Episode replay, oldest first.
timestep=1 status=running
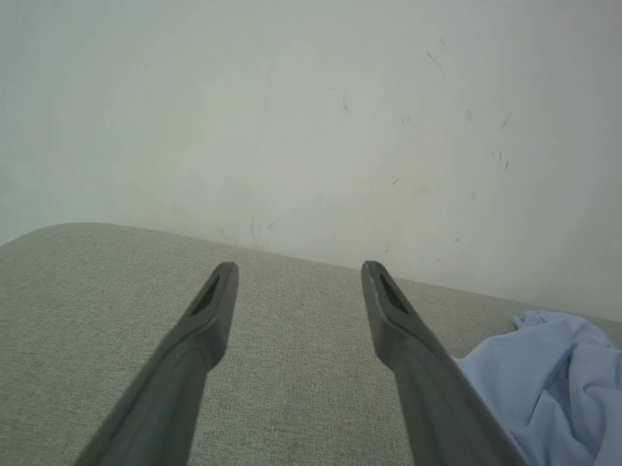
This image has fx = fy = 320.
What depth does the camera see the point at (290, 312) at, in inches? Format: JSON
{"value_in": 13.4}
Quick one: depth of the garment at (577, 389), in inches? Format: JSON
{"value_in": 9.0}
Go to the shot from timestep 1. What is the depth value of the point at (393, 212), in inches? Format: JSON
{"value_in": 23.4}
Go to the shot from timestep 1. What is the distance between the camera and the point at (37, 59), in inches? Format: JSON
{"value_in": 19.5}
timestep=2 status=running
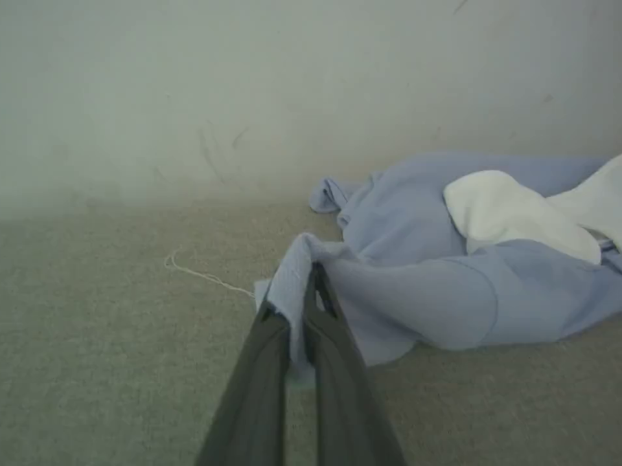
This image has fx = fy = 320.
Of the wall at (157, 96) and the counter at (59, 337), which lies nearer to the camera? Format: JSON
{"value": "counter"}
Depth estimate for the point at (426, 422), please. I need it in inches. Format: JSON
{"value_in": 6.3}
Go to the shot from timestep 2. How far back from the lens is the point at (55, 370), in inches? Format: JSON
{"value_in": 6.6}
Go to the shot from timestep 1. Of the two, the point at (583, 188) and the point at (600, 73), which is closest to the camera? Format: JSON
{"value": "point at (600, 73)"}
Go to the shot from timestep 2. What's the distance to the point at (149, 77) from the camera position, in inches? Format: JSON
{"value_in": 11.0}
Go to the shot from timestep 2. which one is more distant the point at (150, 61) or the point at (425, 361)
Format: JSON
{"value": "point at (150, 61)"}
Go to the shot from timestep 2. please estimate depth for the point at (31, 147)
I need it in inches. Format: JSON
{"value_in": 12.4}
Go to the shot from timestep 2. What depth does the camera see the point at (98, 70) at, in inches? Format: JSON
{"value_in": 10.6}
